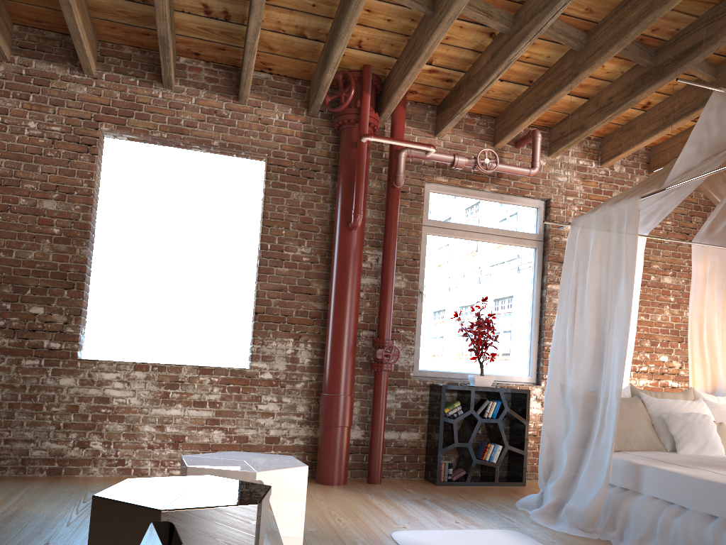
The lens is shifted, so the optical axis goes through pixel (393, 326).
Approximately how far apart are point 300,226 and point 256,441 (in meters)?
1.83

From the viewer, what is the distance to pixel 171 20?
4.39m

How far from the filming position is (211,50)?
16.3 ft

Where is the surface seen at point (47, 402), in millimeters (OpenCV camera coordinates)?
(-2593, 564, 4688)

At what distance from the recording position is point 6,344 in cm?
463

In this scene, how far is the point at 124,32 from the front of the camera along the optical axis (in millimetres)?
4777

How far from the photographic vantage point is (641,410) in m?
4.43

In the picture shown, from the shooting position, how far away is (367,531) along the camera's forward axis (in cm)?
366

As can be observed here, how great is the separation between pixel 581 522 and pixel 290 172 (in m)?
3.56

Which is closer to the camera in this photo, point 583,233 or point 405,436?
point 583,233

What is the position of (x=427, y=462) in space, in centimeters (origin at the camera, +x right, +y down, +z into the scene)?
(30, 119, 550)

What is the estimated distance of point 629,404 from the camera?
4435 millimetres

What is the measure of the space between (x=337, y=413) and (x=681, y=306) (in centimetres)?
381

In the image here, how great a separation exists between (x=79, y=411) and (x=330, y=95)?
10.5 feet

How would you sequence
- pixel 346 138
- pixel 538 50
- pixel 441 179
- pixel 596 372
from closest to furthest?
pixel 596 372 → pixel 538 50 → pixel 346 138 → pixel 441 179

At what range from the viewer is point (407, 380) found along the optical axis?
5534 millimetres

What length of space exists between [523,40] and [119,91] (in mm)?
3130

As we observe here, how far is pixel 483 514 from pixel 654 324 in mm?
3159

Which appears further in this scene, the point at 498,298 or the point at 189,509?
the point at 498,298

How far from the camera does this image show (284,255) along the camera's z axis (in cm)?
527

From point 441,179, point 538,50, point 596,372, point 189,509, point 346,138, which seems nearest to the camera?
point 189,509

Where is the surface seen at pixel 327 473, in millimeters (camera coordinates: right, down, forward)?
(-529, 1172, 4989)

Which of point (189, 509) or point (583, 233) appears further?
point (583, 233)
